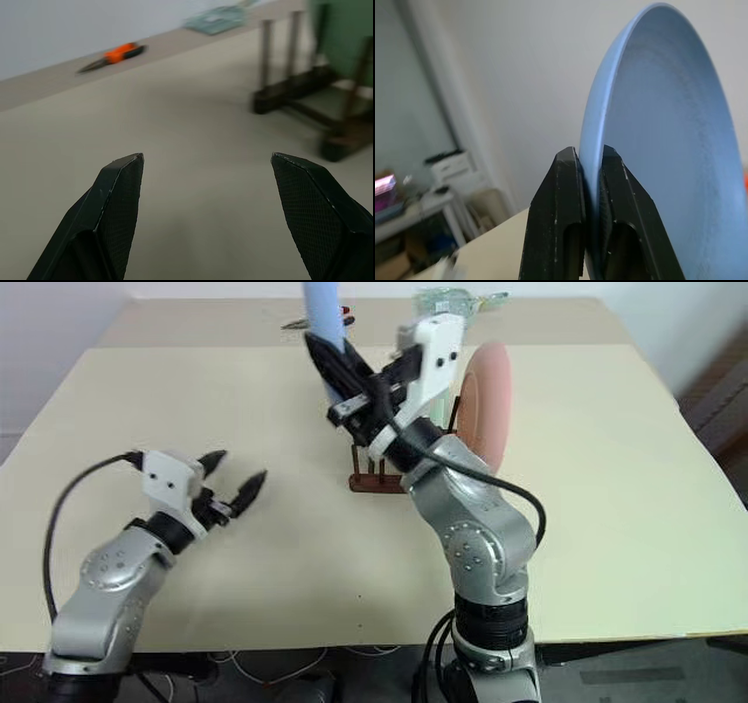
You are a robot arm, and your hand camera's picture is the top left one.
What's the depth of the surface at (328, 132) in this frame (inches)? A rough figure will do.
Roughly 8 in
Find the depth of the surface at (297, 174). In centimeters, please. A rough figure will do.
Roughly 8 cm
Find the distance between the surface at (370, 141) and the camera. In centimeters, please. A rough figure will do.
Roughly 20 cm
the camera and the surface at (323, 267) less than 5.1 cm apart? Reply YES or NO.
NO
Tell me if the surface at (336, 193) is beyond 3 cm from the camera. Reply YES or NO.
YES
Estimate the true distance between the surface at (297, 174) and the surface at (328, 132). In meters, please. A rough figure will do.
Roughly 0.14 m
